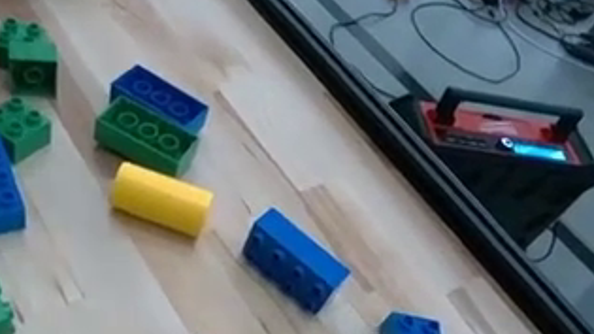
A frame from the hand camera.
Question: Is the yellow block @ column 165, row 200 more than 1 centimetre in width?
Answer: Yes.

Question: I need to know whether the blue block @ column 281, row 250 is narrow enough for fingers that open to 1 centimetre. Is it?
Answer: No.

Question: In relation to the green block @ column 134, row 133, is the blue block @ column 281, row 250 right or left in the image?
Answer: Right.

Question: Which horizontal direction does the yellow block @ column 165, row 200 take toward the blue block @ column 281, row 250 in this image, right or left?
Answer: Right.

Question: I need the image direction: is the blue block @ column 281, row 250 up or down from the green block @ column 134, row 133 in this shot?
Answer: Down.

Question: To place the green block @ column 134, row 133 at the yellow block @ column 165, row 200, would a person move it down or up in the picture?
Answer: Down.

